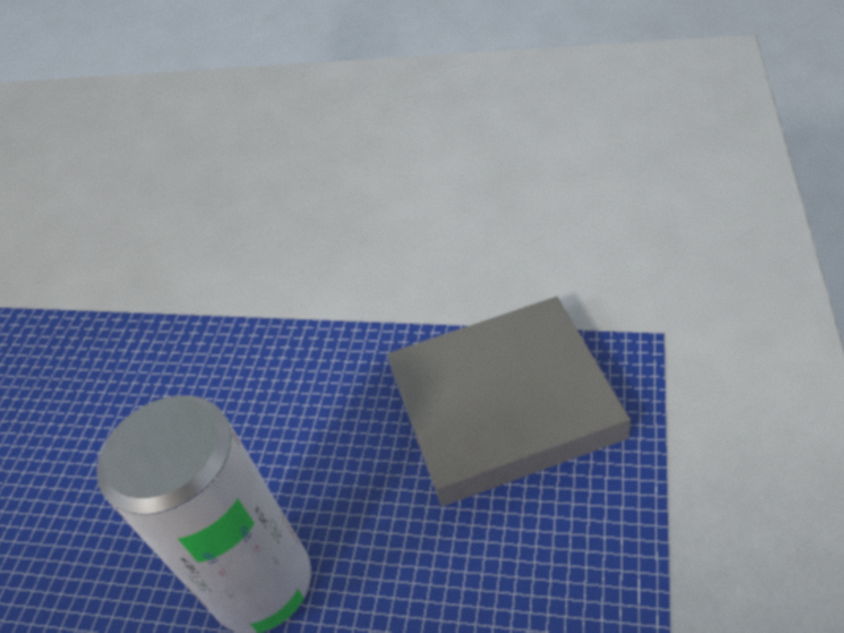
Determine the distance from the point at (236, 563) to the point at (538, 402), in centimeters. 17.9
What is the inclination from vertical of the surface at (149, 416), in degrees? 90
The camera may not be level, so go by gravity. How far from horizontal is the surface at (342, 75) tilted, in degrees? 0
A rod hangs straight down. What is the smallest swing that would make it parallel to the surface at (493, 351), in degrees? 90
